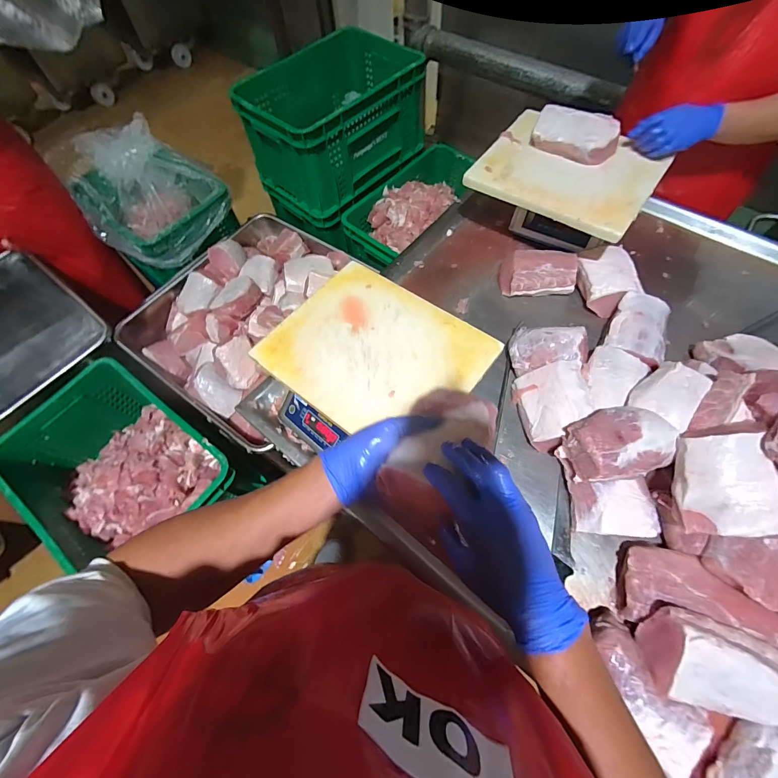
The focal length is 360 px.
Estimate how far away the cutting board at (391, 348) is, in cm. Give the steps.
Opposite edges: (325, 283), (470, 393)
Real size ≈ 33.7 cm
Size in pixels = sqrt((470 - 325)^2 + (393 - 283)^2) = 182 px
Depth = focal length * real size / size in pixels = 360 * 33.7 / 182 = 66.7 cm
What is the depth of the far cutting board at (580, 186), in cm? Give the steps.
Opposite edges: (492, 144), (645, 203)
Real size ≈ 37.8 cm
Size in pixels = sqrt((645 - 492)^2 + (203 - 144)^2) = 164 px
Depth = focal length * real size / size in pixels = 360 * 37.8 / 164 = 83.0 cm
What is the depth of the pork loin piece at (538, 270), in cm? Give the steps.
Opposite edges: (499, 273), (577, 273)
Real size ≈ 19.0 cm
Size in pixels = 577 - 499 = 78 px
Depth = focal length * real size / size in pixels = 360 * 19.0 / 78 = 87.7 cm
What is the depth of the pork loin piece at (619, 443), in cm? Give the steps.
Opposite edges: (559, 448), (678, 438)
Real size ≈ 20.7 cm
Size in pixels = sqrt((678 - 559)^2 + (448 - 438)^2) = 119 px
Depth = focal length * real size / size in pixels = 360 * 20.7 / 119 = 62.6 cm
